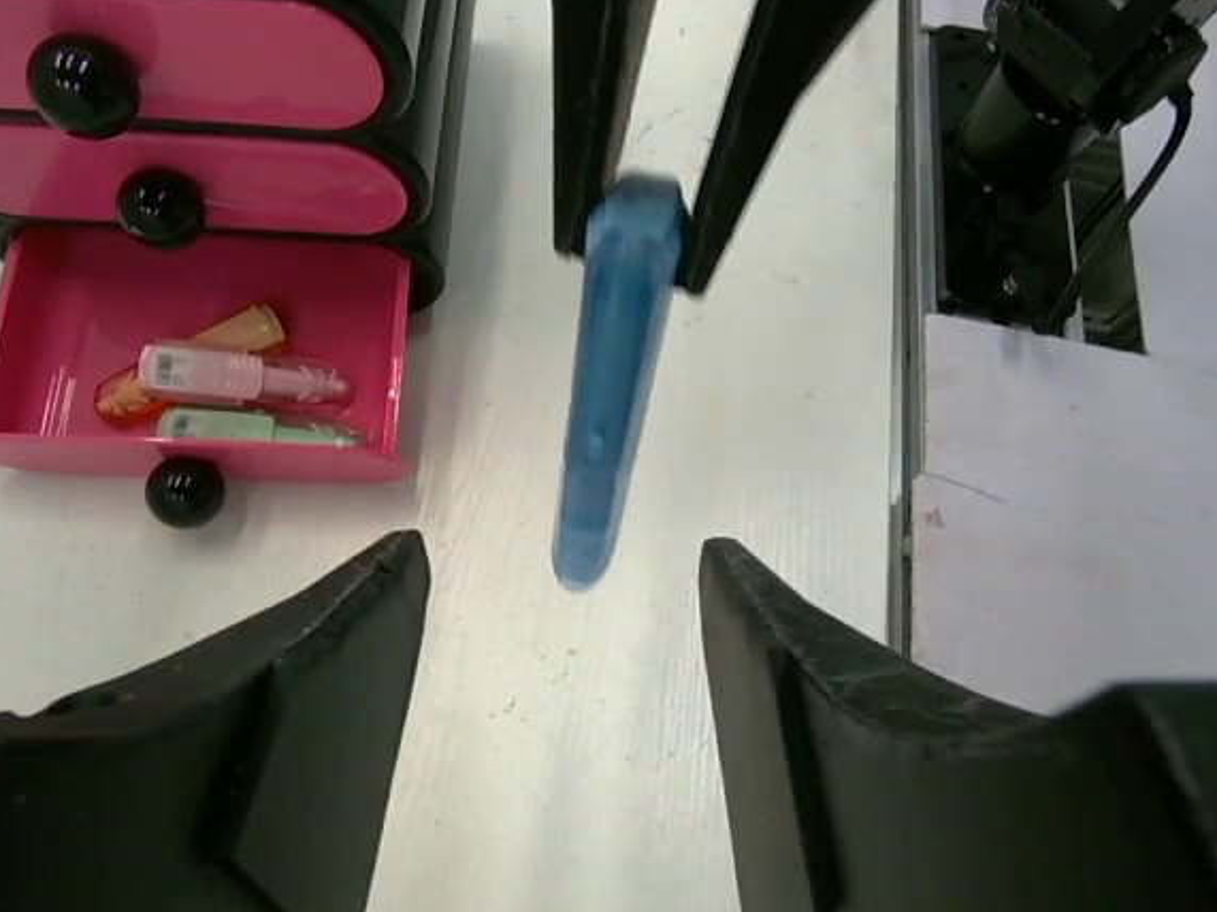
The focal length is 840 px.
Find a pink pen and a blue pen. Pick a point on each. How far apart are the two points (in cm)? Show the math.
Pink pen: pixel (175, 369), depth ≈ 34.8 cm
Blue pen: pixel (636, 229), depth ≈ 11.5 cm
Difference across the image ≈ 18.0 cm
Depth difference = 34.8 − 11.5 = 23.3 cm
Straight-line distance = √(difference across the image² + depth difference²) = √(18.0² + 23.3²) = 29.4 cm
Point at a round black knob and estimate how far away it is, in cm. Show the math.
Position in the image: (82, 82)
Edges: (83, 37), (83, 137)
Size in pixels = 137 − 37 = 100 px
True size ≈ 2.9 cm
Depth = focal length × true size ÷ size in pixels = 840 × 2.9 ÷ 100 = 24.4 cm
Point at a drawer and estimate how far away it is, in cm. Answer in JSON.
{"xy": [86, 295], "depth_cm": 38.6}
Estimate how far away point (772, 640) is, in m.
0.10
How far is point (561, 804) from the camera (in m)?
0.33
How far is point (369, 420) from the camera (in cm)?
37.4
